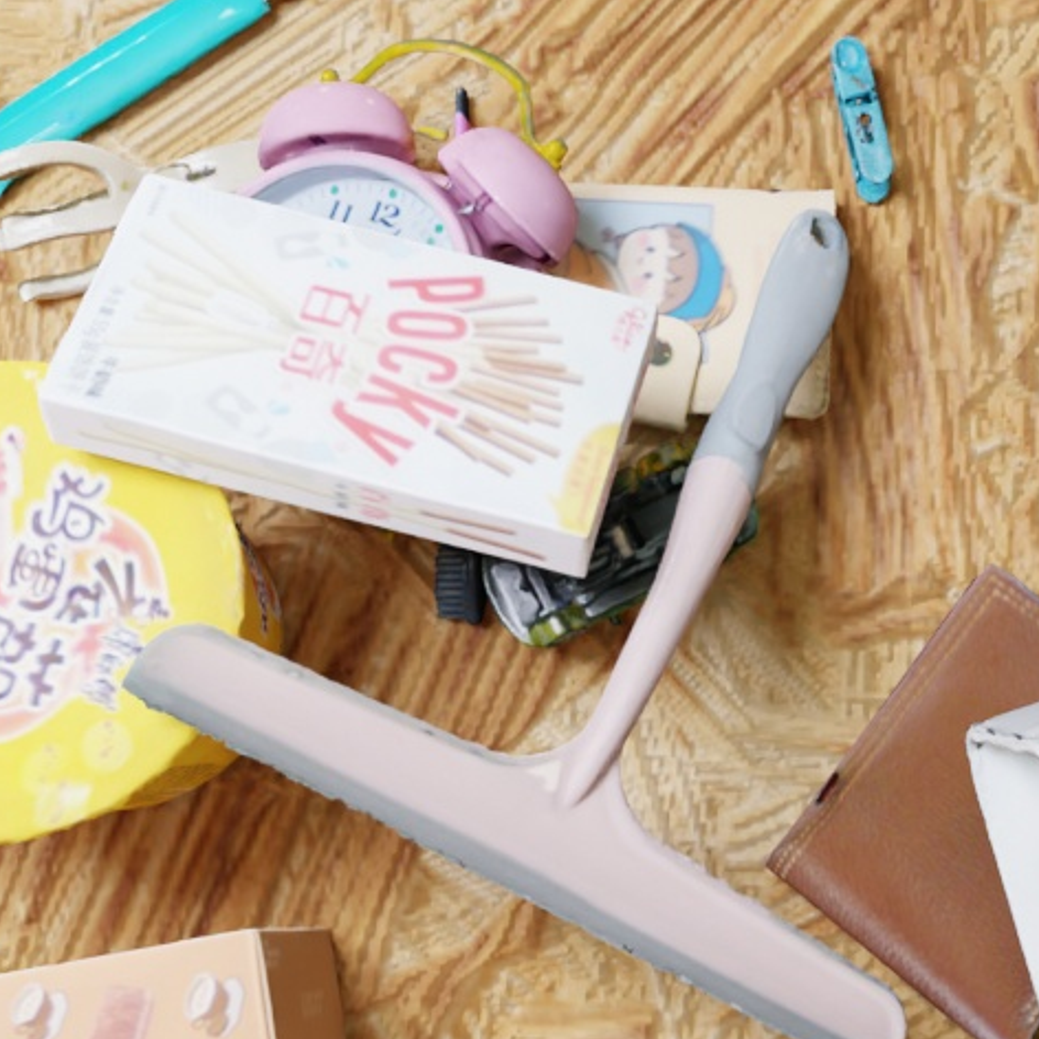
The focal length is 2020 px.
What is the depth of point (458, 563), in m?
0.675
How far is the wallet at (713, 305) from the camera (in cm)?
67.7
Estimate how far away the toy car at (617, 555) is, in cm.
65.3
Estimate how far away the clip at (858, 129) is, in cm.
68.8
